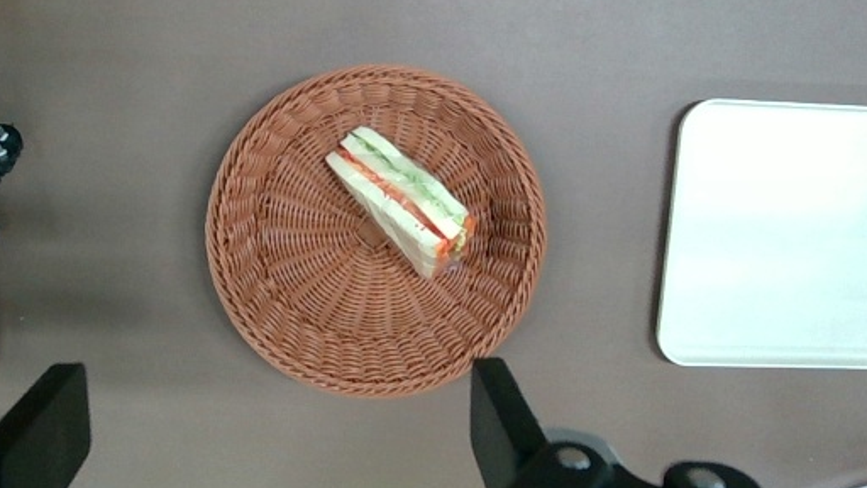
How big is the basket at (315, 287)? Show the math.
Physical size ≈ 29.1 cm
Edges: (207, 231), (544, 231)
Size in the image = 544 − 207 = 337 px
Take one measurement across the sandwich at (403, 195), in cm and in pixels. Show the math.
Physical size ≈ 5.6 cm
Edges: (376, 219), (429, 174)
Size in the image = √((429 − 376)² + (219 − 174)²) = 70 px
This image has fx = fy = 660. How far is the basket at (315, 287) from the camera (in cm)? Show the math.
Depth = focal length × physical size / size in the image = 660 × 29.1 / 337 = 57.0 cm
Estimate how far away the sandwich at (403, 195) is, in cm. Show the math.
Depth = focal length × physical size / size in the image = 660 × 5.6 / 70 = 52.8 cm
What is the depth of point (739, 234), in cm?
64.1
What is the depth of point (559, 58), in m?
0.612
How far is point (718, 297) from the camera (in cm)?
64.8
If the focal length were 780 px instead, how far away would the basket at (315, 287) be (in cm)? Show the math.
Depth = focal length × physical size / size in the image = 780 × 29.1 / 337 = 67.4 cm
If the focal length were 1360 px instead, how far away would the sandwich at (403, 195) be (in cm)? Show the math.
Depth = focal length × physical size / size in the image = 1360 × 5.6 / 70 = 108.8 cm
